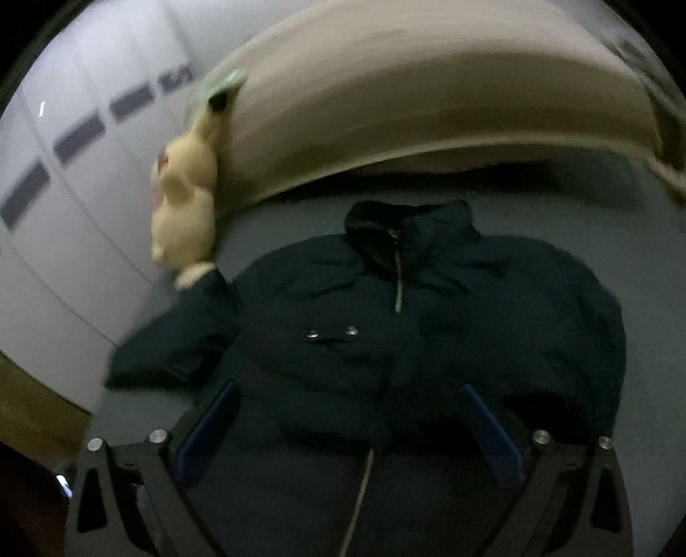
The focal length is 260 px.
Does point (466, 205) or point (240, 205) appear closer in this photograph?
point (466, 205)

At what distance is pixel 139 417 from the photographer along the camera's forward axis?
0.282 metres

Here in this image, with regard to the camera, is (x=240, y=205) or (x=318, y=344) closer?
(x=318, y=344)

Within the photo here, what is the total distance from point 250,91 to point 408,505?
0.653 metres

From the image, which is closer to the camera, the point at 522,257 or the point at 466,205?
the point at 522,257

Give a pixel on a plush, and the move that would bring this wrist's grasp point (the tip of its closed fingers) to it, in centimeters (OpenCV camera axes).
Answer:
(185, 205), offset (-30.6, -21.1, 27.6)

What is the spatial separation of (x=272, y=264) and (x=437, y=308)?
0.229 meters

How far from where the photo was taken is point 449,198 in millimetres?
377

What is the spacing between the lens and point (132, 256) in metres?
0.991

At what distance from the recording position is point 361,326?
0.266 meters

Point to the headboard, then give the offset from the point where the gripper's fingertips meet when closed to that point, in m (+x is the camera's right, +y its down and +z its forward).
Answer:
[428,94], offset (0.124, -0.346, 0.166)

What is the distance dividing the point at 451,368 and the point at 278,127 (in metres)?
0.472

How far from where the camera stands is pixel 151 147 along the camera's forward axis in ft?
3.140

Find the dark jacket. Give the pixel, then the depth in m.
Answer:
[428, 325], 0.243 m

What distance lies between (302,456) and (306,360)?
9.7 centimetres

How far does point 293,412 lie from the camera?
0.751 feet

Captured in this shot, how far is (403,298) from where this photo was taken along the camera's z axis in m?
0.270

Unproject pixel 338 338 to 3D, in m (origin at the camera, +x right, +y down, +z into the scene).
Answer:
(-0.009, 0.041, 0.265)

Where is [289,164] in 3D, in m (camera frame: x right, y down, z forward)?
(-0.111, -0.261, 0.458)

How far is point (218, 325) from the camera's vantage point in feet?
0.990

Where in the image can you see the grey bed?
(643, 266)
